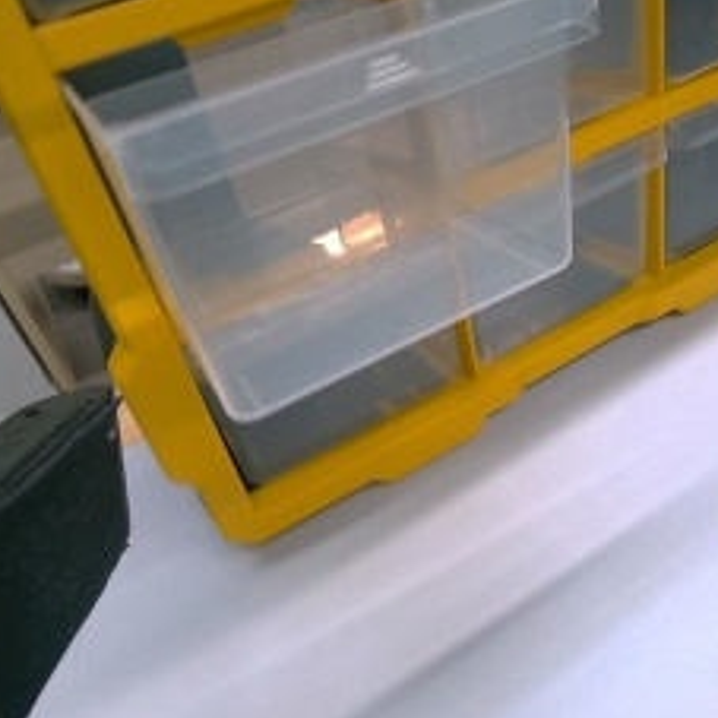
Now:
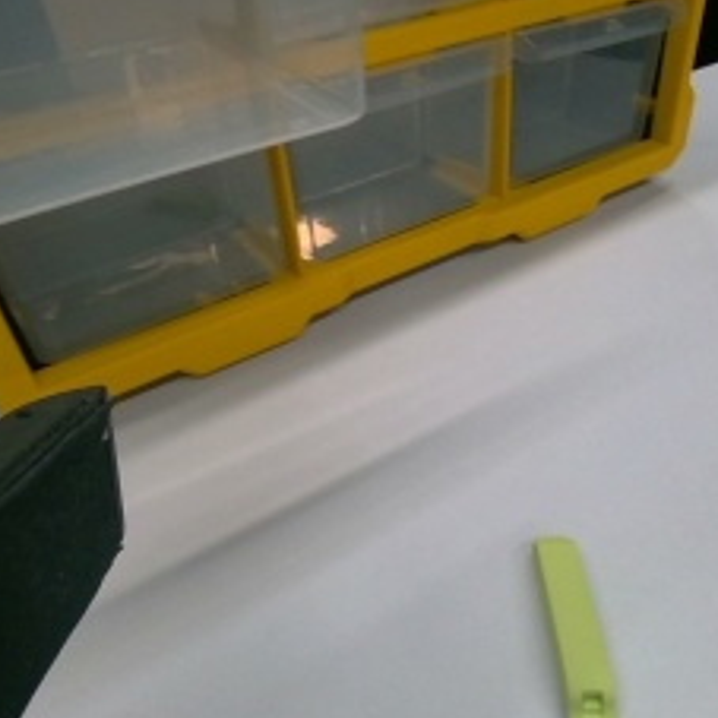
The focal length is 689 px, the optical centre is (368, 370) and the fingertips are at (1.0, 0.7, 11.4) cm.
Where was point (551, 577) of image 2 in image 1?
out of view
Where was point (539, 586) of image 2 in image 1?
out of view
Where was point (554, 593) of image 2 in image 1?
out of view
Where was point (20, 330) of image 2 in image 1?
[236, 458]
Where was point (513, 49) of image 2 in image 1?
[666, 140]
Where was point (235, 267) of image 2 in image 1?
[413, 375]
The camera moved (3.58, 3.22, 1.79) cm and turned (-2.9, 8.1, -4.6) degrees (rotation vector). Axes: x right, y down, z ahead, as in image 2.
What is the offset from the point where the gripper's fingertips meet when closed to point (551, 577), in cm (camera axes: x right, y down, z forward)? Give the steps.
Same point in image 1: out of view, so can't triangulate
Estimated depth: about 21.5 cm
Right of the camera = (x - centre x) * depth / focal length = (551 - 368) * 21.5 / 689 = 5.7 cm
Down from the camera = (y - centre y) * depth / focal length = (577 - 370) * 21.5 / 689 = 6.5 cm
From the fingertips = (right, down, depth) - fingertips = (5.7, 6.5, 21.5) - (1.0, 0.7, 11.4) = (4.7, 5.8, 10.1) cm
Would the fingertips close on that exact spot? no
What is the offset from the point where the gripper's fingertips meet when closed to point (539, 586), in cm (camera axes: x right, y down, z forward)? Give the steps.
Same point in image 1: out of view, so can't triangulate
Estimated depth: about 22.3 cm
Right of the camera = (x - centre x) * depth / focal length = (539 - 368) * 22.3 / 689 = 5.5 cm
Down from the camera = (y - centre y) * depth / focal length = (586 - 370) * 22.3 / 689 = 7.0 cm
From the fingertips = (right, down, depth) - fingertips = (5.5, 7.0, 22.3) - (1.0, 0.7, 11.4) = (4.5, 6.3, 10.9) cm
Would the fingertips close on that exact spot? no
